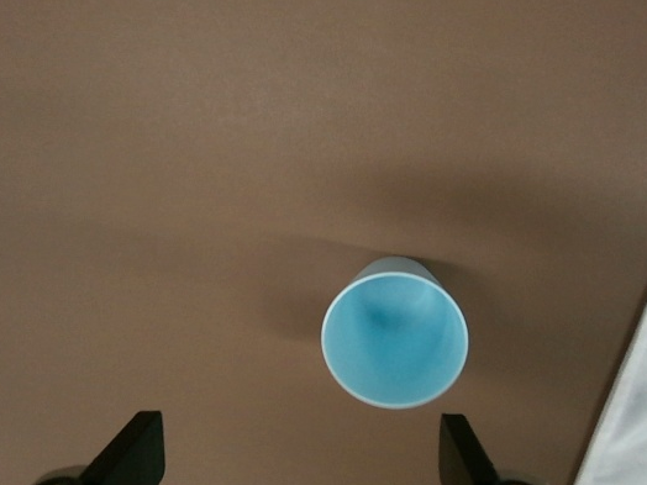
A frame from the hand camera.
What's the range from the camera to point (429, 311)? Tell me briefly. It's about 318 mm away.
In this picture, how far from the camera is point (435, 87)? Tell me briefly. Looks like 297 mm.
Measure the straight-line distance from point (435, 87) to point (524, 200). Tell me briefly. The distance is about 91 mm.
Estimate depth: point (524, 200). Tell me briefly. 302 mm, roughly.
